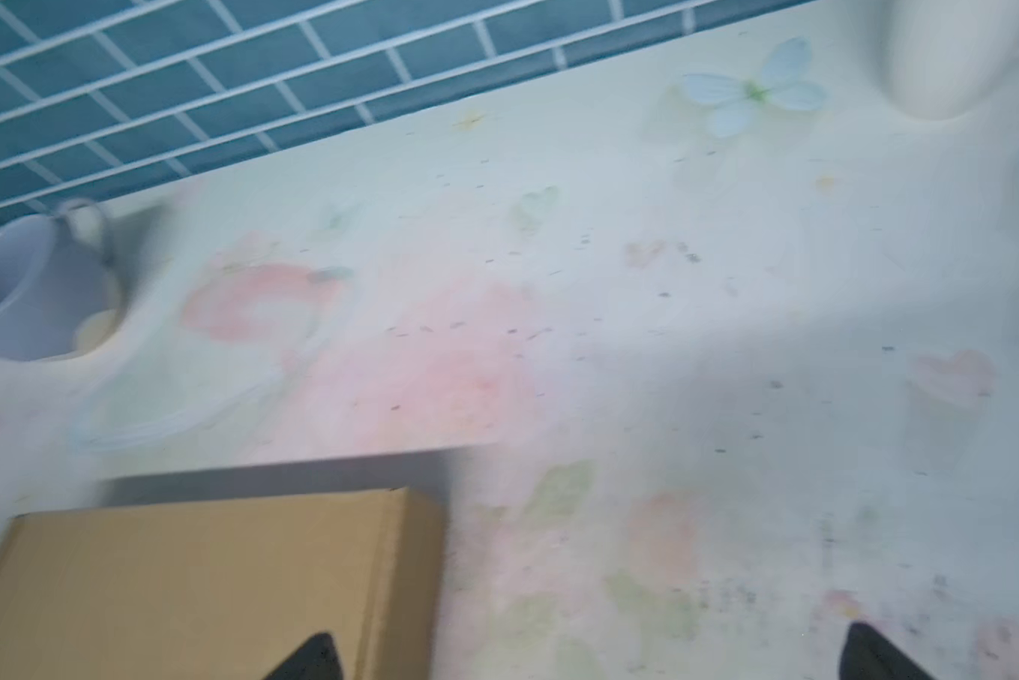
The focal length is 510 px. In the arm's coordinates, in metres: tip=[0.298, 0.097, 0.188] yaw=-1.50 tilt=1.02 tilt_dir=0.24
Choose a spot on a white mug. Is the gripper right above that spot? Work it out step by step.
White mug: pixel (952, 26)
Where the gripper would land: (676, 668)
Error right in the image ~ 0.201 m
Error up in the image ~ 0.318 m
Image right, in the arm's axes = (cos(yaw), sin(yaw)) = (cos(-1.50), sin(-1.50)) = (0.071, -0.997)
Image up, in the arm's axes = (-sin(yaw), cos(yaw)) = (0.997, 0.071)
Move = error right * image right + error up * image up = 0.201 * (0.071, -0.997) + 0.318 * (0.997, 0.071) = (0.331, -0.178) m
Goal = tip + move = (0.298, 0.097) + (0.331, -0.178) = (0.629, -0.081) m
Distance to move = sqrt(0.331**2 + (-0.178)**2) = 0.376 m
Lined up (within 0.02 m)? 0.376 >= 0.02, so no
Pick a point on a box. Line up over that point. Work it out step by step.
Box: pixel (137, 611)
Where the gripper would land: (676, 668)
Error right in the image ~ -0.275 m
Error up in the image ~ 0.021 m
Image right, in the arm's axes = (cos(yaw), sin(yaw)) = (cos(-1.50), sin(-1.50)) = (0.071, -0.997)
Image up, in the arm's axes = (-sin(yaw), cos(yaw)) = (0.997, 0.071)
Move = error right * image right + error up * image up = -0.275 * (0.071, -0.997) + 0.021 * (0.997, 0.071) = (0.001, 0.276) m
Goal = tip + move = (0.298, 0.097) + (0.001, 0.276) = (0.299, 0.373) m
Distance to move = sqrt(0.001**2 + 0.276**2) = 0.276 m
Lined up before the move (within 0.02 m)? 0.276 >= 0.02, so no
